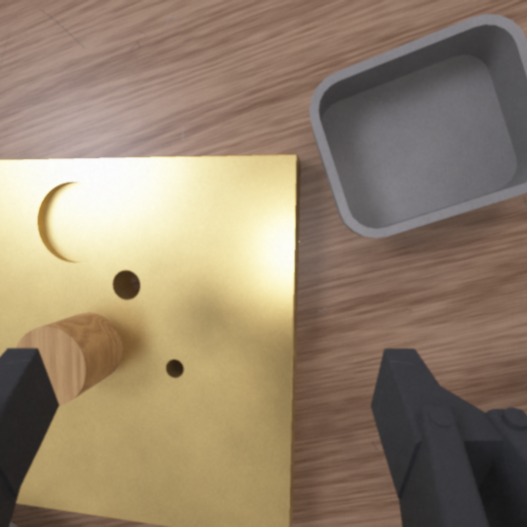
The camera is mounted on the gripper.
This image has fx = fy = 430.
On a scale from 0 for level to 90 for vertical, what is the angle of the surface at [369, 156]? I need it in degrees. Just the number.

0

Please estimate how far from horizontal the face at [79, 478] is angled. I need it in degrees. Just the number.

0

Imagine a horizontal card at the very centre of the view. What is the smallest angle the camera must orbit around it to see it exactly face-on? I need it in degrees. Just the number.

10

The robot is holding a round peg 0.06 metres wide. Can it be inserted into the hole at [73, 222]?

No.

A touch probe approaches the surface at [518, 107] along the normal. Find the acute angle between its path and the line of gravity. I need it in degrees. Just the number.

90

